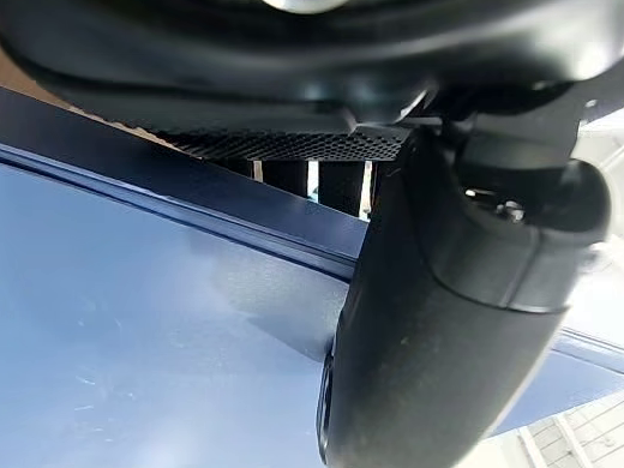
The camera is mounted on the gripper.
> How far is it from pixel [355, 307] over to pixel [384, 467]? (in mm) Return JSON.
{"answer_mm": 45}
> What is the distance between pixel [551, 107] and pixel [360, 450], measured point to point? (in mm) Return JSON.
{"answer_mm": 90}
> Pixel [551, 107] nearer to the lens than pixel [293, 309]? Return JSON.
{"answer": true}
